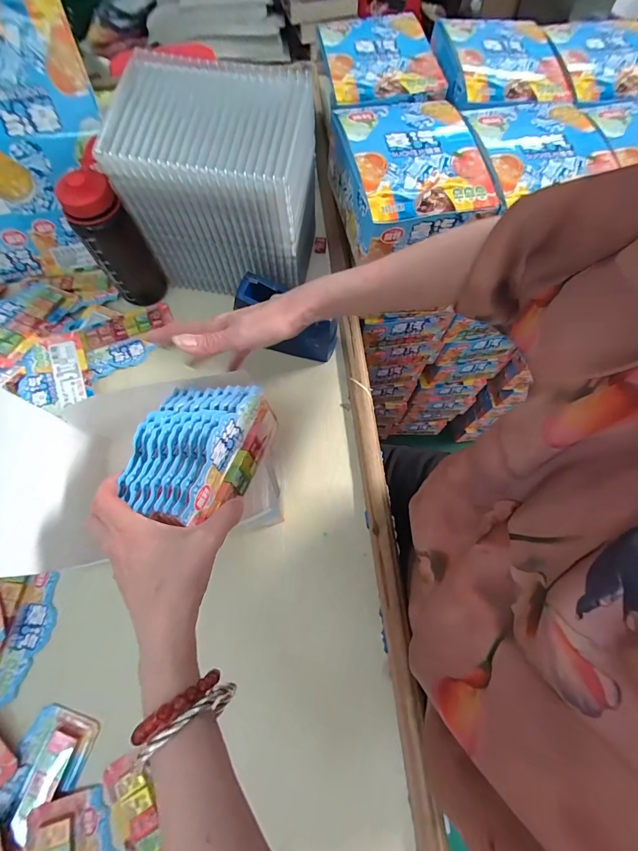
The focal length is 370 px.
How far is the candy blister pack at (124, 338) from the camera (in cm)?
51.8
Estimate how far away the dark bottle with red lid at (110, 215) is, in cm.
46.4
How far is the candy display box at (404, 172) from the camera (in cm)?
47.0
